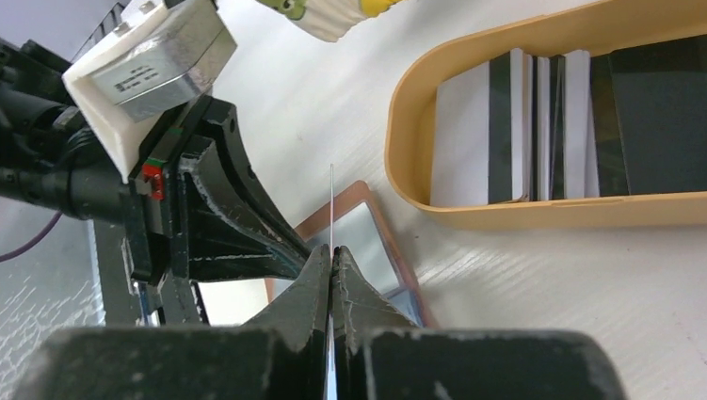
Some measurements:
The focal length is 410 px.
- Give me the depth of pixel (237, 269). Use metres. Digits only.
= 0.245
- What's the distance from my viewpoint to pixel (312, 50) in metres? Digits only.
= 0.359
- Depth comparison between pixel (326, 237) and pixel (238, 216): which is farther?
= pixel (326, 237)
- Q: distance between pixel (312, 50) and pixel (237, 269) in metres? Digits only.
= 0.211
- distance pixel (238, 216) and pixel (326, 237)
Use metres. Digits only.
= 0.081
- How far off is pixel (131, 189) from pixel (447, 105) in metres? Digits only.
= 0.176
